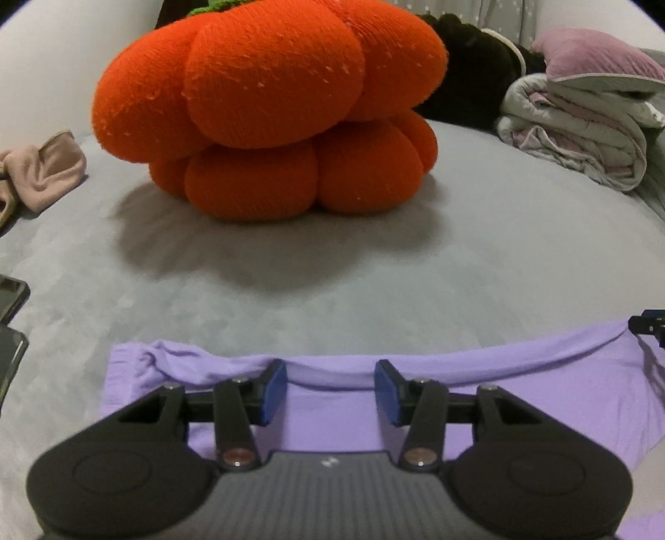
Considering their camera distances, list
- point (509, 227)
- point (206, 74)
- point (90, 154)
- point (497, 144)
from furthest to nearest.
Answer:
1. point (497, 144)
2. point (90, 154)
3. point (509, 227)
4. point (206, 74)

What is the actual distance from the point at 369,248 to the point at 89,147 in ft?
2.876

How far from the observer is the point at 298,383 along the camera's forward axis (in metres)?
0.167

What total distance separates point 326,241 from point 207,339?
0.455 ft

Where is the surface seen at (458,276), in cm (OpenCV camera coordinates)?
(11.1, -1.4, 25.2)

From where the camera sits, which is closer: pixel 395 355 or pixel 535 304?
pixel 395 355

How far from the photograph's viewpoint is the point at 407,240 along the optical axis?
286 mm

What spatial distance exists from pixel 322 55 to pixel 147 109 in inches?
4.83

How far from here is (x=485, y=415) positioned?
7.6 cm

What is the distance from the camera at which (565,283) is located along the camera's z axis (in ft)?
0.838

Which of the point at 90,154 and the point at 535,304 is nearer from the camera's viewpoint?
the point at 535,304

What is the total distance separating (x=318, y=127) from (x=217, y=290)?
143mm

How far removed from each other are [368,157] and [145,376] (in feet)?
0.842

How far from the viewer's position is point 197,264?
0.246m

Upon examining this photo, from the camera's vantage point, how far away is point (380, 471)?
5.7 cm

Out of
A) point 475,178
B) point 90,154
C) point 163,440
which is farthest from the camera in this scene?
point 90,154

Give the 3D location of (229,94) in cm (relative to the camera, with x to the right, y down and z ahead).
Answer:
(-6.2, -12.2, 15.7)

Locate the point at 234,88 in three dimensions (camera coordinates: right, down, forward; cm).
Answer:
(-5.8, -12.4, 15.3)

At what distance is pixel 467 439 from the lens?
14.1cm

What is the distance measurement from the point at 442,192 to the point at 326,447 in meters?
0.350

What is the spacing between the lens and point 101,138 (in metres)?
0.179

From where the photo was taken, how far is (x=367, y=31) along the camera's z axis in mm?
161

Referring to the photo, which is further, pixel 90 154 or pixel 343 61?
pixel 90 154
